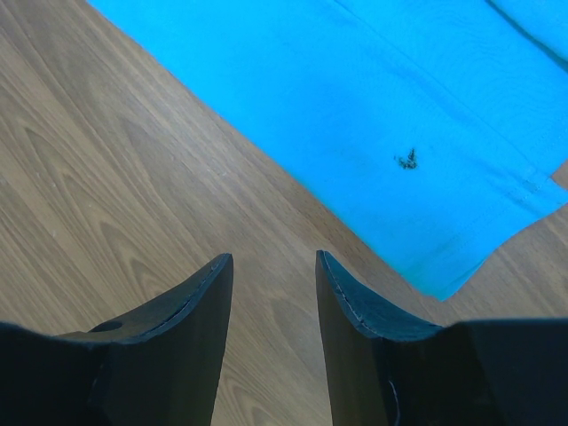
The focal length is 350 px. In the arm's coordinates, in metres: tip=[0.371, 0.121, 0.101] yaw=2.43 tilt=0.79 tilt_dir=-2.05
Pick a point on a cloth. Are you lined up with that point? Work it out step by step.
Cloth: pixel (414, 111)
Spot straight below the gripper: (304, 234)
Offset right in the picture ≈ 0.063 m
Offset up in the picture ≈ 0.070 m
Picture right, in the arm's axes = (cos(yaw), sin(yaw)) = (cos(2.43), sin(2.43)) = (-0.757, 0.653)
Picture up, in the arm's axes = (-sin(yaw), cos(yaw)) = (-0.653, -0.757)
Move = offset right × picture right + offset up × picture up = 0.063 × (-0.757, 0.653) + 0.070 × (-0.653, -0.757) = (-0.093, -0.012) m
Goal = tip + move = (0.371, 0.121) + (-0.093, -0.012) = (0.278, 0.109) m
Length of the move = √((-0.093)² + (-0.012)²) = 0.094 m
Lined up (within 0.02 m)? 0.094 ≥ 0.02, so no
